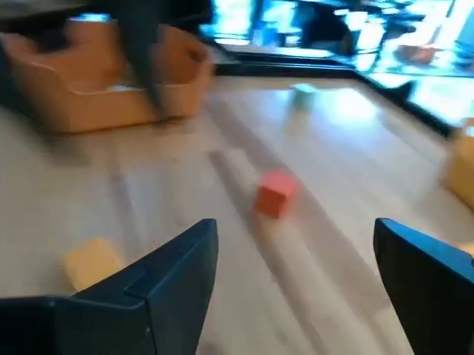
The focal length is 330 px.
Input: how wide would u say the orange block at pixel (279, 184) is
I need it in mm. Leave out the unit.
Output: 32
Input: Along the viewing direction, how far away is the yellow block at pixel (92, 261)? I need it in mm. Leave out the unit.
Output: 213
